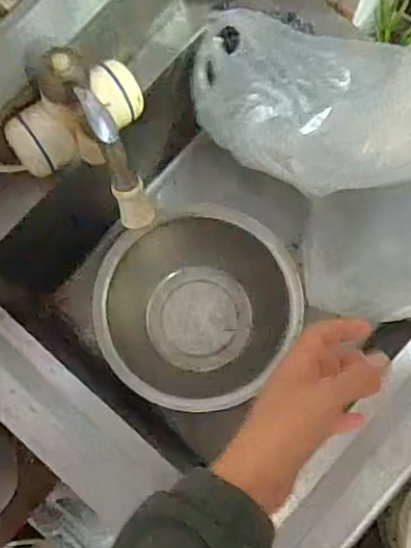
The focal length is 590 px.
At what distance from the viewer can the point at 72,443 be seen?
620 millimetres

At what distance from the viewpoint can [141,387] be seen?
0.772 meters

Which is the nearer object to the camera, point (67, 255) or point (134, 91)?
point (134, 91)

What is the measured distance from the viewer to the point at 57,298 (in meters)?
0.721

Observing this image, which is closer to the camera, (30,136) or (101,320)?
(30,136)

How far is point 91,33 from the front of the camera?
0.626 meters

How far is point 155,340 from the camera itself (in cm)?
86.3

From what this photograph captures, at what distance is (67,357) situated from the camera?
73.3cm

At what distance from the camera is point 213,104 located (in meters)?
0.611

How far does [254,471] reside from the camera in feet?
1.297

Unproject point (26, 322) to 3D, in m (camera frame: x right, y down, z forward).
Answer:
(-0.216, 0.058, 0.705)

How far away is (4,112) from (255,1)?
351mm

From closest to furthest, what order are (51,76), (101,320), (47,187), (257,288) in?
(51,76), (47,187), (101,320), (257,288)

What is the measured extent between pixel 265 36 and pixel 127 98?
15.0 centimetres

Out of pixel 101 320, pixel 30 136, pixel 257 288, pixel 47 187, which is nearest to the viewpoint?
pixel 30 136

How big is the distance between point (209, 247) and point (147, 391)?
237mm

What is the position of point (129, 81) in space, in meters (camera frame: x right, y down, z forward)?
(-0.078, -0.196, 0.619)

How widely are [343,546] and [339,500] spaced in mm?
45

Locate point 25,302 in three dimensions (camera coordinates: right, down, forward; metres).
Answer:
(-0.215, 0.034, 0.699)

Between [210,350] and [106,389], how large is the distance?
192 millimetres

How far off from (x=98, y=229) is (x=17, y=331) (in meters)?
0.158

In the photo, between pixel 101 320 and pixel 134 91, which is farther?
pixel 101 320

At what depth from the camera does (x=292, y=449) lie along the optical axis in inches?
16.08
